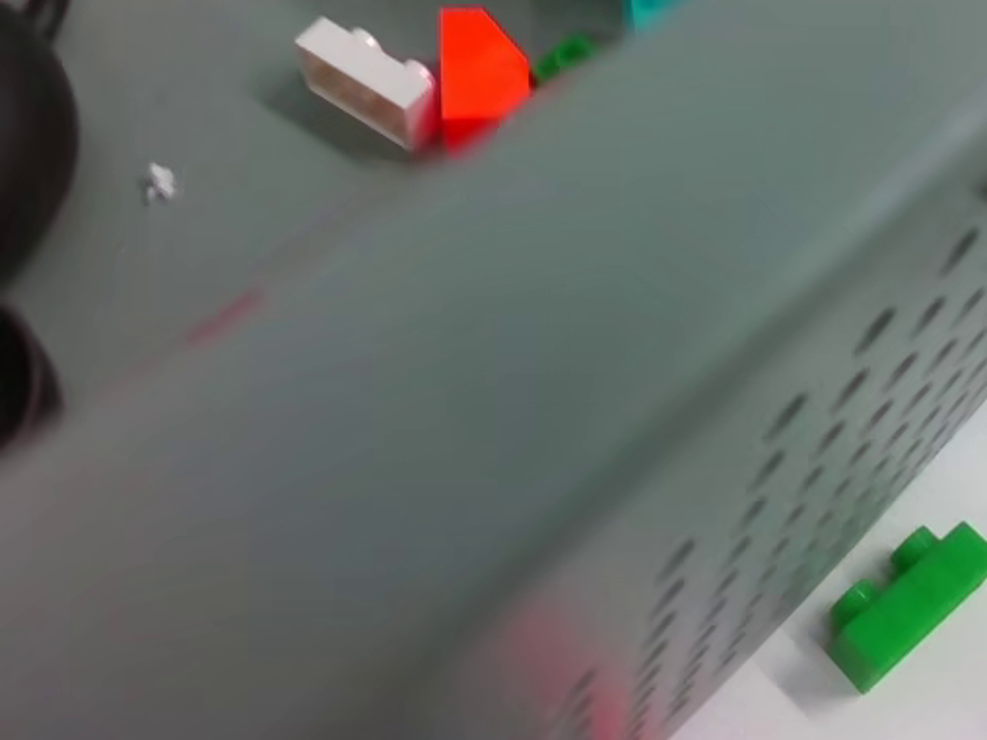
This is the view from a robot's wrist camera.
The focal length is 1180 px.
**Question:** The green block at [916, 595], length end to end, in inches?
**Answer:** 1.4 inches

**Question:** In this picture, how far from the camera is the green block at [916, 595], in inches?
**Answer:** 8.2 inches

